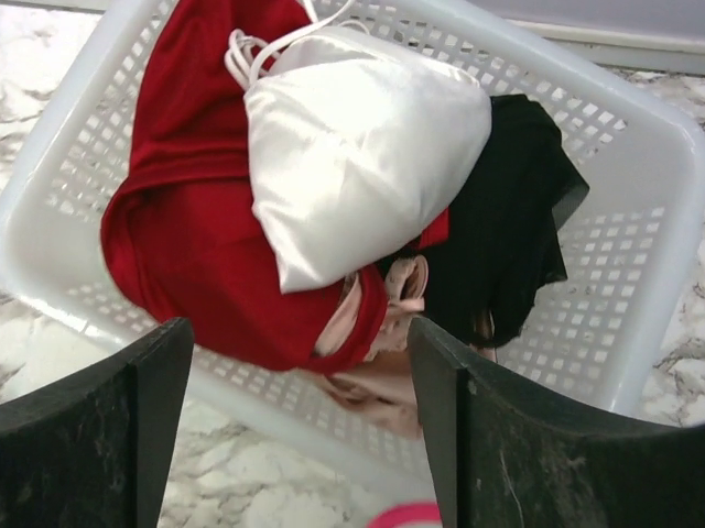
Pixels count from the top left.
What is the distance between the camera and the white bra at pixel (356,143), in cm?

22.0 cm

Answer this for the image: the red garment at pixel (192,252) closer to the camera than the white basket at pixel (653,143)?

yes

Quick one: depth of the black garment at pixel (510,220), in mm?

257 mm

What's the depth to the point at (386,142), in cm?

22.5 cm

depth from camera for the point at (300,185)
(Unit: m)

0.221 m

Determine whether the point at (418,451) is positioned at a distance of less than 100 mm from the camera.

no

